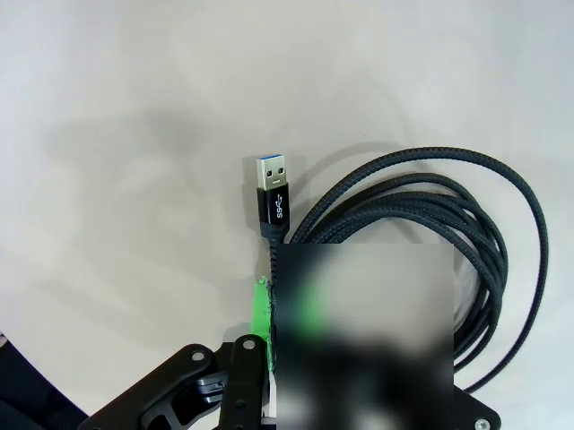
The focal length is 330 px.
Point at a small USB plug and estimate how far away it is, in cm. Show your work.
Position in the image: (272, 175)
Endpoints: (257, 199), (288, 197)
Apparent size = sqrt((288 - 257)^2 + (199 - 197)^2) = 31 px
Real size: about 1.3 cm
Distance = focal length * real size / apparent size = 330 * 1.3 / 31 = 13.8 cm
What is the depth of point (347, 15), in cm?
11.5
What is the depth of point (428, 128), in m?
0.133
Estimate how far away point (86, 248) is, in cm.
15.0
